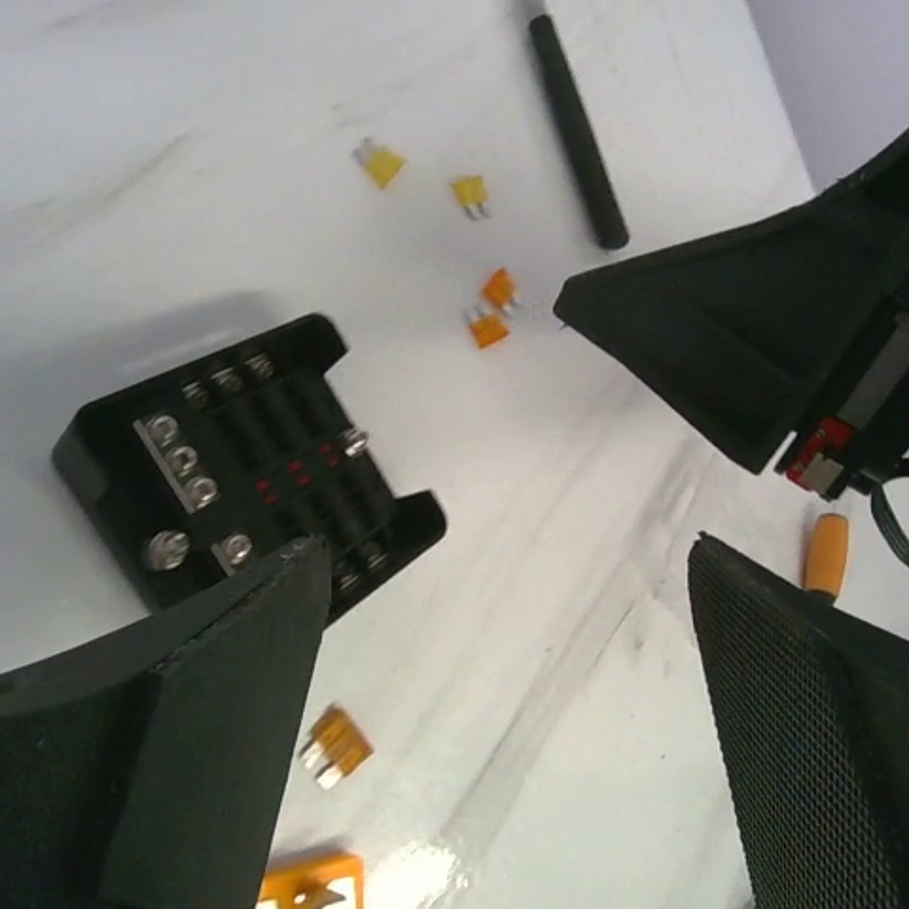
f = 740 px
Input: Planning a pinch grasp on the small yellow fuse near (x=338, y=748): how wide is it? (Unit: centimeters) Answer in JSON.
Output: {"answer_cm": 2}
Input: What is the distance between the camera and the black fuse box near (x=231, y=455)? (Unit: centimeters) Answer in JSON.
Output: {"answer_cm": 22}
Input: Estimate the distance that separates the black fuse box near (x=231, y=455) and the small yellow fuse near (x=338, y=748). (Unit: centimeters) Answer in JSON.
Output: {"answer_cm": 10}
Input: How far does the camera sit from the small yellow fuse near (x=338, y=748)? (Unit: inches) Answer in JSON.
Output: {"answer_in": 9}
